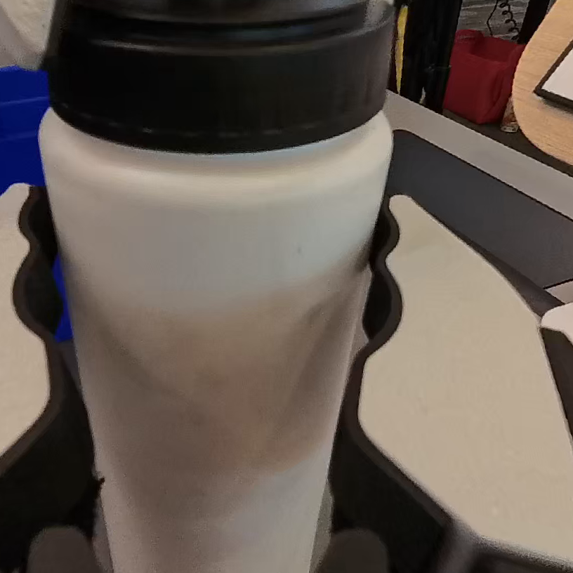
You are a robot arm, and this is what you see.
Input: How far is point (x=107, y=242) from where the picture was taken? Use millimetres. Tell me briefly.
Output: Point (x=107, y=242) is at a depth of 97 millimetres.
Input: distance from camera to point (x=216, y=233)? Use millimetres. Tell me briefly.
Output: Along the camera's viewing axis, point (x=216, y=233) is 93 millimetres out.
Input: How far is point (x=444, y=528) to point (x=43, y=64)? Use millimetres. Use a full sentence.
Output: Point (x=43, y=64) lies at a distance from point (x=444, y=528) of about 83 millimetres.
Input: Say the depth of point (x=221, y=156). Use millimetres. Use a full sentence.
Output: In this image, the depth of point (x=221, y=156) is roughly 89 millimetres.
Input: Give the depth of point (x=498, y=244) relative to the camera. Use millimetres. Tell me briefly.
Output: The camera sees point (x=498, y=244) at a depth of 430 millimetres.
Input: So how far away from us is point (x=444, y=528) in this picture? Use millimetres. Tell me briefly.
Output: The image puts point (x=444, y=528) at a depth of 67 millimetres.
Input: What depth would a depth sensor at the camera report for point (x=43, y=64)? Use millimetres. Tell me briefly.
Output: Point (x=43, y=64) has a depth from the camera of 81 millimetres.
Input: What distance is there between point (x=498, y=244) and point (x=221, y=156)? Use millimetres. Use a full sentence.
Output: The actual distance between point (x=498, y=244) and point (x=221, y=156) is close to 376 millimetres.
